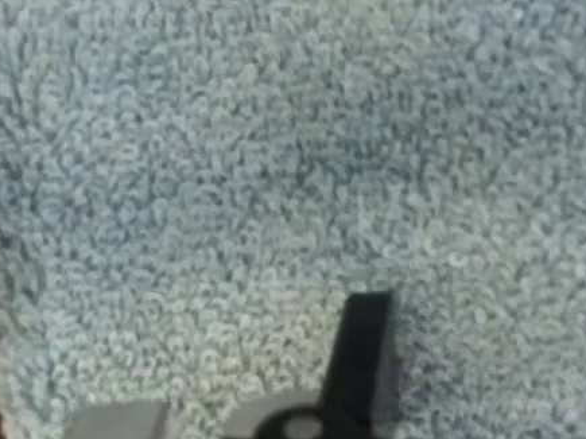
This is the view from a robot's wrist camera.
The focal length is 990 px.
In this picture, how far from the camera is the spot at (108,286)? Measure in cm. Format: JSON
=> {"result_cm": 18.0}
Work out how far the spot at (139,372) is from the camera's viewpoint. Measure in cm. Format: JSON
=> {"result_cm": 17.9}
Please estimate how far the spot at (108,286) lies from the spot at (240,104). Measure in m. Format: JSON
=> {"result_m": 0.039}
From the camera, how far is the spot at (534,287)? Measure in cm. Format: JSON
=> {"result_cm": 16.0}
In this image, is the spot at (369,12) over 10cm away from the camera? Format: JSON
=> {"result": true}
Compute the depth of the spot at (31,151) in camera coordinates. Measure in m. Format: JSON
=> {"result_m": 0.182}
